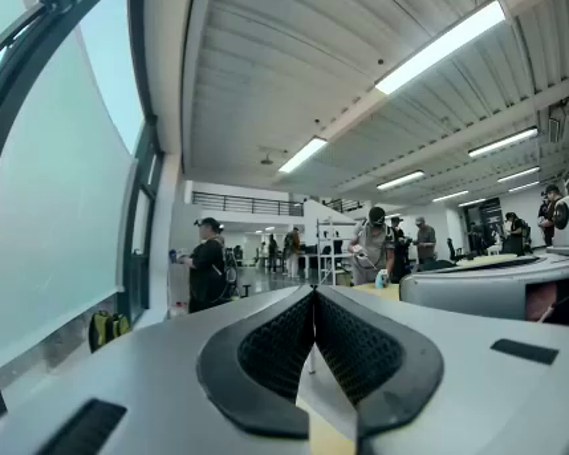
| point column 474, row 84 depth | 1.3 m |
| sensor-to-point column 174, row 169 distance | 2.8 m |
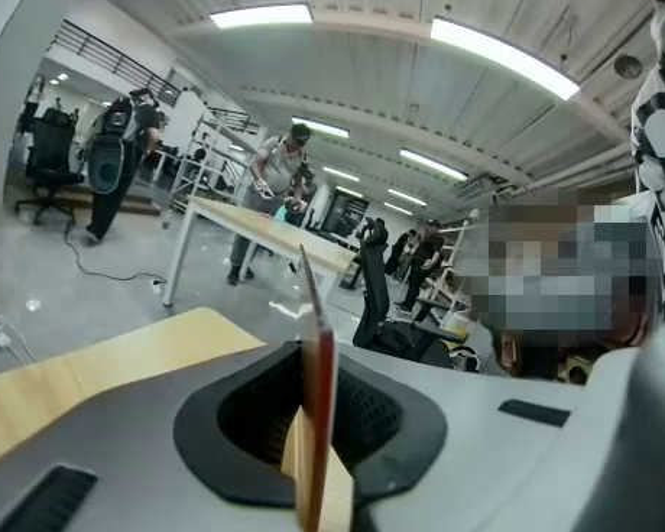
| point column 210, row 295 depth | 1.6 m |
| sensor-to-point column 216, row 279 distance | 1.9 m |
